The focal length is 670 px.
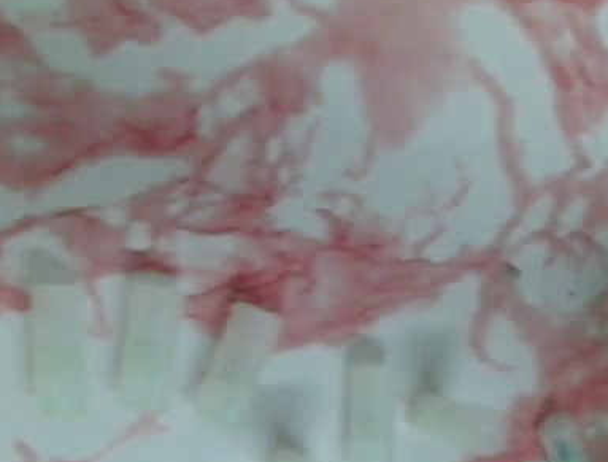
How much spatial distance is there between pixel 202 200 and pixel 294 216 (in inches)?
1.18

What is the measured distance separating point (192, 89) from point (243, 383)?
0.090 meters

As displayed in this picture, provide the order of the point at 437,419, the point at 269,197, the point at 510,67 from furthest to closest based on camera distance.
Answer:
1. the point at 510,67
2. the point at 437,419
3. the point at 269,197

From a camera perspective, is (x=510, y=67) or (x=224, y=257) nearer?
(x=224, y=257)

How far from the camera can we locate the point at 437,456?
0.747ft

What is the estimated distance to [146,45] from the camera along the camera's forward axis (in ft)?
0.636

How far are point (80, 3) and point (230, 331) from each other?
0.354ft

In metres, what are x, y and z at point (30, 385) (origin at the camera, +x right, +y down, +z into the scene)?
(-0.076, 0.043, 0.173)

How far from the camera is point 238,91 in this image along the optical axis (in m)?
0.205

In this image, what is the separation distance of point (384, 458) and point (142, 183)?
0.120 meters

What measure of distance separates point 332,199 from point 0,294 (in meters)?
0.106

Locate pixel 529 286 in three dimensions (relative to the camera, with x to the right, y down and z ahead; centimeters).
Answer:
(8.7, 2.2, 25.0)

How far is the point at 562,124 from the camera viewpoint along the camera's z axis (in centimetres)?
26.4

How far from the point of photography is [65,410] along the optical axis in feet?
0.580

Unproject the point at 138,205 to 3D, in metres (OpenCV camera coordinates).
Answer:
(-0.047, -0.007, 0.190)

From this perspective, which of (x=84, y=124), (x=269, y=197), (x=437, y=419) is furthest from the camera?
(x=437, y=419)

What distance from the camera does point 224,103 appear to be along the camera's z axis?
0.666ft

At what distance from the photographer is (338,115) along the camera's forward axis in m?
0.219

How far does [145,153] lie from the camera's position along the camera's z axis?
19.2 cm

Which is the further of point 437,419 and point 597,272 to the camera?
point 597,272

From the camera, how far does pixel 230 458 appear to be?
7.74 inches

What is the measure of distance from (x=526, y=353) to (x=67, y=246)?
0.171m

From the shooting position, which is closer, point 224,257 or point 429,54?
point 224,257
